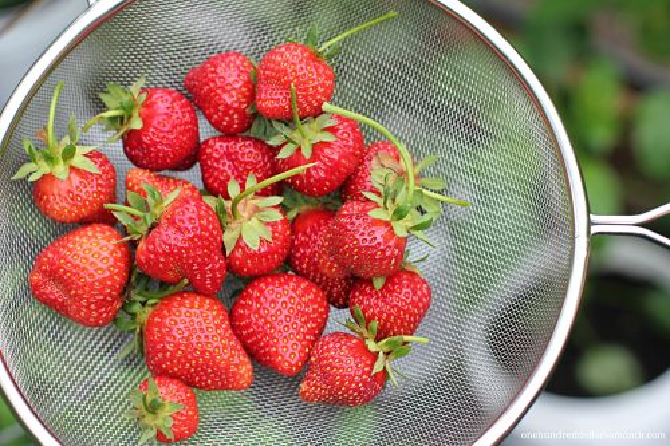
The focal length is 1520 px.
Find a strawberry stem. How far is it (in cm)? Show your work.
Location: (387, 135)
Edge pixels: (326, 102), (416, 186)
Size in pixels = sqrt((416 - 326)^2 + (186 - 102)^2) = 123 px
Physical size: about 4.5 cm
Distance from the camera = focal length * physical size / size in pixels = 1520 * 4.5 / 123 = 55.6 cm
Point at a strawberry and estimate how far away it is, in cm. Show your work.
Location: (69, 176)
Edge pixels: (51, 99), (94, 221)
Size in pixels = sqrt((94 - 51)^2 + (221 - 99)^2) = 129 px
Physical size: about 4.9 cm
Distance from the camera = focal length * physical size / size in pixels = 1520 * 4.9 / 129 = 57.7 cm
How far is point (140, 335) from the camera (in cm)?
59.7
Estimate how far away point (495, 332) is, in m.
0.622
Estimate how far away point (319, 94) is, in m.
0.582
